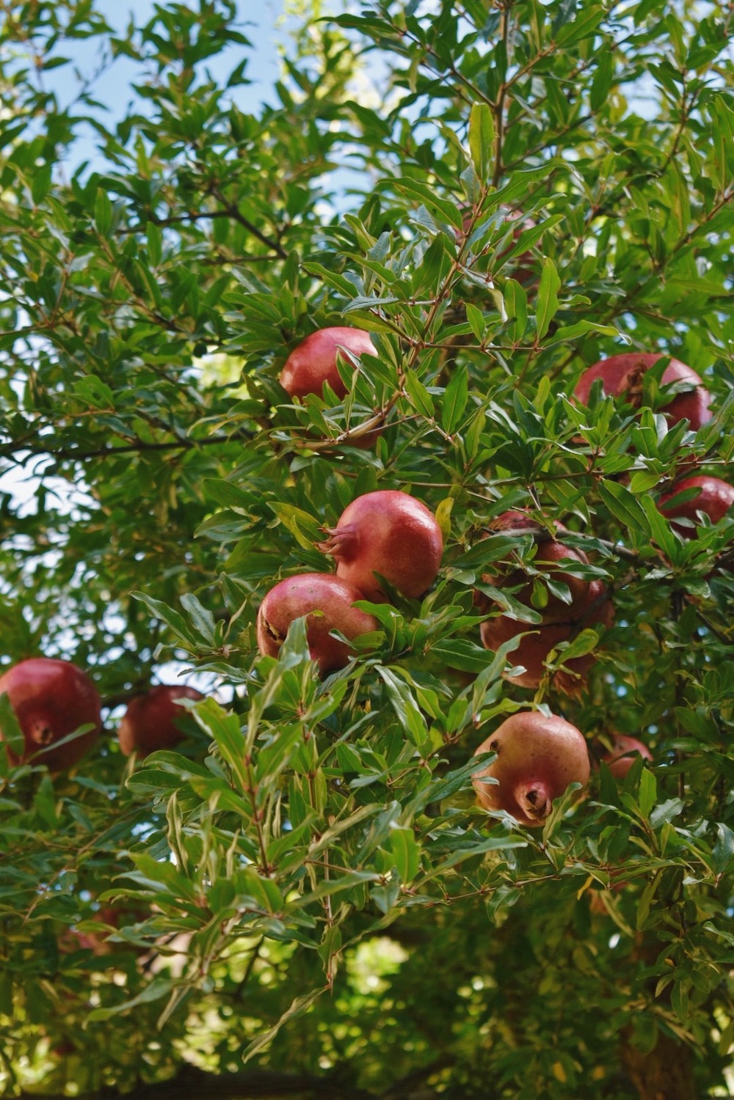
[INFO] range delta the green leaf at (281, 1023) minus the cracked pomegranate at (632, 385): -413 millimetres
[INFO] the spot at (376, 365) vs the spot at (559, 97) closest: The spot at (376, 365)
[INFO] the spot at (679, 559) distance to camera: 1156 millimetres
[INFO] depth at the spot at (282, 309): 1203 millimetres
